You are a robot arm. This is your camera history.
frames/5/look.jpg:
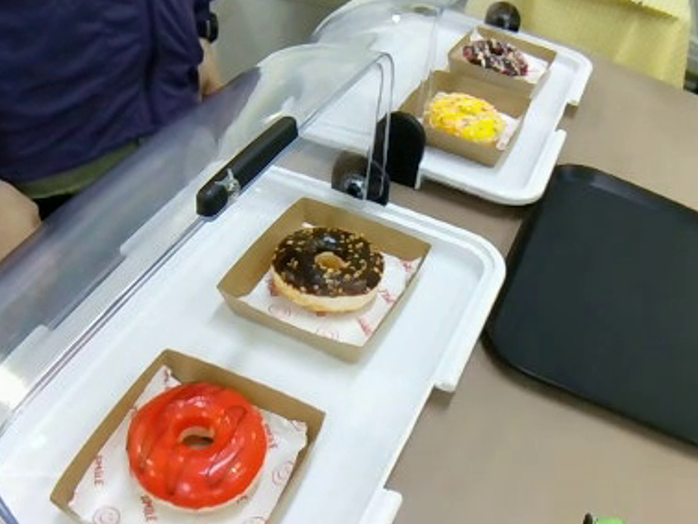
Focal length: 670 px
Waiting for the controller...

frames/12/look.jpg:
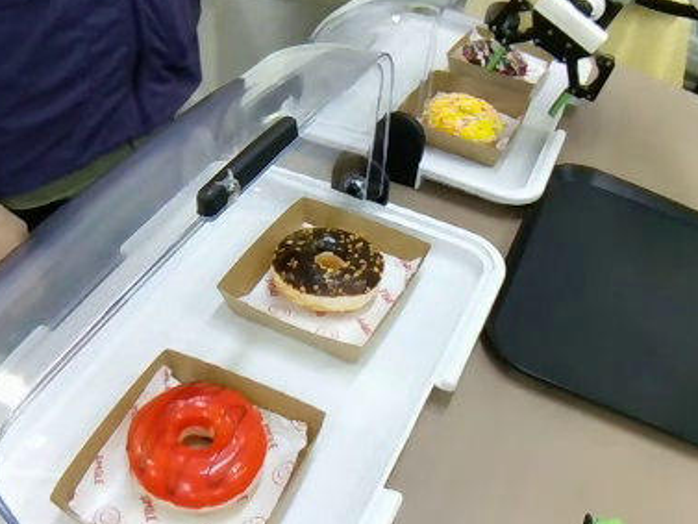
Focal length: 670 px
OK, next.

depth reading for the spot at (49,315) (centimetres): 29.9
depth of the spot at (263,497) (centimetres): 41.2
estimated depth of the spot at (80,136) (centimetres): 65.6
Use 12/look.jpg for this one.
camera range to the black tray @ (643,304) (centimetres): 60.4
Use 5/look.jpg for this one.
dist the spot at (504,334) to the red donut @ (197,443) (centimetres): 27.6
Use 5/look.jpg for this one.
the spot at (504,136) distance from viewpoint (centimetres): 79.0
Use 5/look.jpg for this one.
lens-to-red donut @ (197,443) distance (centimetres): 41.8
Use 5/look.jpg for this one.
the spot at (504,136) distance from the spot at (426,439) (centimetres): 44.6
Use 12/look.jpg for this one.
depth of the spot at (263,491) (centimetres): 41.5
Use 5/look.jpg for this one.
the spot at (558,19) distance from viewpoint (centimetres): 167.1
